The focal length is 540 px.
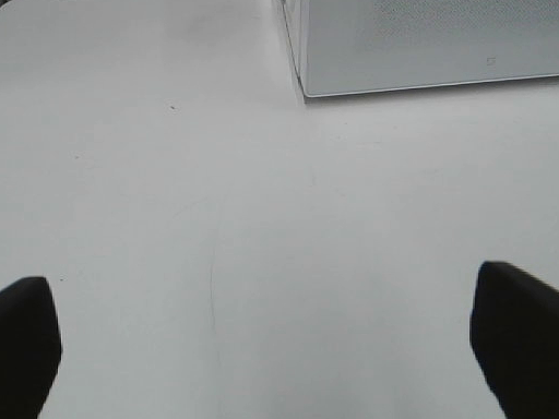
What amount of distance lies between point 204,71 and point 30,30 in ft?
0.76

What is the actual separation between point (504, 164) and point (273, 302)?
240 mm

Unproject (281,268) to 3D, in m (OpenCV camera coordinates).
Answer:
(0.001, 0.045, 0.409)

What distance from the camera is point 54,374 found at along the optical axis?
0.12m

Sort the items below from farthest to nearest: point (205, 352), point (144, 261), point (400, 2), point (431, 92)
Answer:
point (431, 92) > point (400, 2) > point (144, 261) > point (205, 352)

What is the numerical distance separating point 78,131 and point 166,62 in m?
0.13

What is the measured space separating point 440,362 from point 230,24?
0.44 meters

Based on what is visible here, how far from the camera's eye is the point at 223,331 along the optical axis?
377 mm

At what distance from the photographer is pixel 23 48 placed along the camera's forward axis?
23.84 inches

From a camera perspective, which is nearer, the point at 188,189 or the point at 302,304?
the point at 302,304

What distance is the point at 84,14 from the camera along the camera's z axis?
0.65 metres

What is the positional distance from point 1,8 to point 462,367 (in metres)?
0.66

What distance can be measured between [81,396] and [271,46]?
16.02 inches

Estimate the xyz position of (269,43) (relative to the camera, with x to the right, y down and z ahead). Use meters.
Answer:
(-0.012, -0.185, 0.600)

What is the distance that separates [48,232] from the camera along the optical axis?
436 millimetres

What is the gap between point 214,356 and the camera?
1.197ft

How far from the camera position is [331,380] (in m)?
0.35

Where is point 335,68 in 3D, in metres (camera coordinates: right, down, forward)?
(0.051, -0.128, 0.490)

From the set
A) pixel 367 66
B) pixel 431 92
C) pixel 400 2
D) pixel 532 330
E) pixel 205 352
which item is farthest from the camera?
pixel 431 92

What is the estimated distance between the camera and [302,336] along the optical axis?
373 millimetres

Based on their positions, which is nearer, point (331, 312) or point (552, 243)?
point (331, 312)

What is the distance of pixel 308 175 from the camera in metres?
0.47

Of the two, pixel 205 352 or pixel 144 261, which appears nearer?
pixel 205 352
